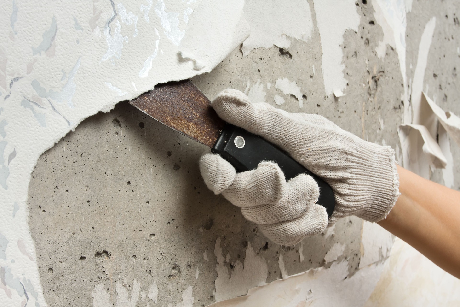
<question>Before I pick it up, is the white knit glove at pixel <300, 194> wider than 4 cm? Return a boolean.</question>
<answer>true</answer>
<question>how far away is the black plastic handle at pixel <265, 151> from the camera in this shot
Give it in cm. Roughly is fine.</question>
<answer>30</answer>
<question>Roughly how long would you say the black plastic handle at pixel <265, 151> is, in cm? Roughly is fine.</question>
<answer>10</answer>
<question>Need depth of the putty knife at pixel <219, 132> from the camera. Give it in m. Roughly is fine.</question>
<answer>0.30</answer>
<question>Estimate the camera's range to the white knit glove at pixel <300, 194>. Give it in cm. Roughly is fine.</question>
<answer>29</answer>
